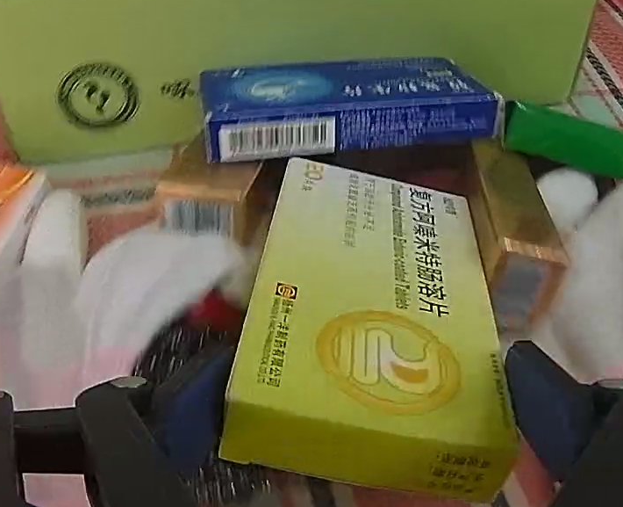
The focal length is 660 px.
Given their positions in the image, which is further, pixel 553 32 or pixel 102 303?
pixel 553 32

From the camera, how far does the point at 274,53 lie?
0.259m

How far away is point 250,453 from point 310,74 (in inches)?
6.66

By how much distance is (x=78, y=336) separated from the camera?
0.691 feet

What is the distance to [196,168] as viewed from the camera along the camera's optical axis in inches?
8.70

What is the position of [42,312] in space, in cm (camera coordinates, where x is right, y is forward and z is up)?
(-9.7, 22.1, -2.2)

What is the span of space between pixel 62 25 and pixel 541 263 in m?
0.195

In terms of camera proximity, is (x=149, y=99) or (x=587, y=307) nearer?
(x=587, y=307)

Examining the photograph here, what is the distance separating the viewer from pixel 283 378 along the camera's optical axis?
12.9 cm

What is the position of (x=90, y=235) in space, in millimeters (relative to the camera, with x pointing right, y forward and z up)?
(-89, 253, 6)

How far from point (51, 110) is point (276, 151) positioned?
107 mm

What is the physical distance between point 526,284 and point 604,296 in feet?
0.094

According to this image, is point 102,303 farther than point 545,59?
No

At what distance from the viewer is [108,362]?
6.49 inches

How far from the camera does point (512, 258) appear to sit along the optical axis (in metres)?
0.186

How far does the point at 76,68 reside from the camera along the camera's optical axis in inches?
9.72

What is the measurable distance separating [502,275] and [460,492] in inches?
3.12

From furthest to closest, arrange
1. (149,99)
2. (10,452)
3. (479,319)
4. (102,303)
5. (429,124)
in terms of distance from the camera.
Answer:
(149,99) → (429,124) → (102,303) → (479,319) → (10,452)

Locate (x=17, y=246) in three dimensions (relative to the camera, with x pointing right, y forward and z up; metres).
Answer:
(-0.113, 0.233, 0.001)

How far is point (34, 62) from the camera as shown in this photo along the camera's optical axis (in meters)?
0.240

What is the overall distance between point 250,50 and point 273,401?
173mm

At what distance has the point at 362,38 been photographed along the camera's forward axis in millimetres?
261

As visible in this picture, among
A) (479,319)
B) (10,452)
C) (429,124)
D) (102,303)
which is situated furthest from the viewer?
(429,124)
